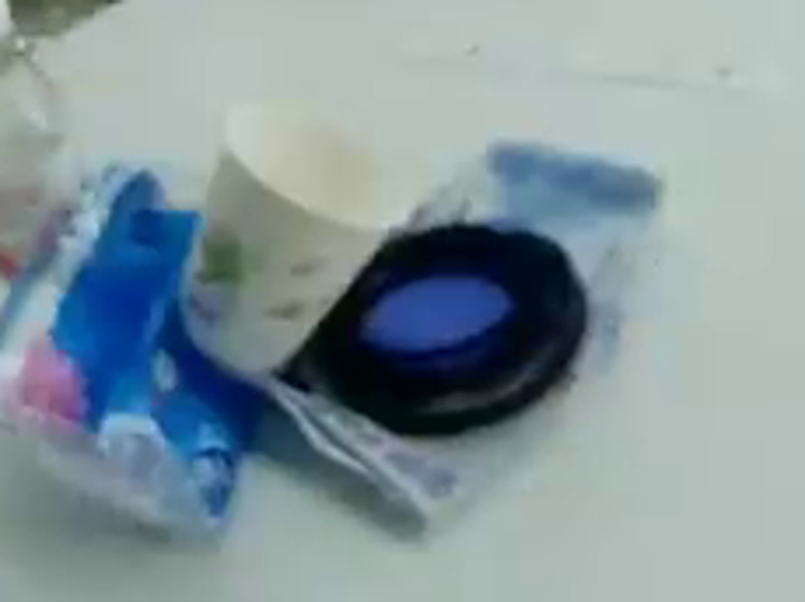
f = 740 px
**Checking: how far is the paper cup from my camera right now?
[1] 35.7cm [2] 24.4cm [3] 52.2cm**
[2]

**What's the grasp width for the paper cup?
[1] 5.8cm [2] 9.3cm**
[1]

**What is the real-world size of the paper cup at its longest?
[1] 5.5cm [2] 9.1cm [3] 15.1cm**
[2]

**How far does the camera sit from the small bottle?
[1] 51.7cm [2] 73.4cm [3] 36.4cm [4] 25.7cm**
[4]

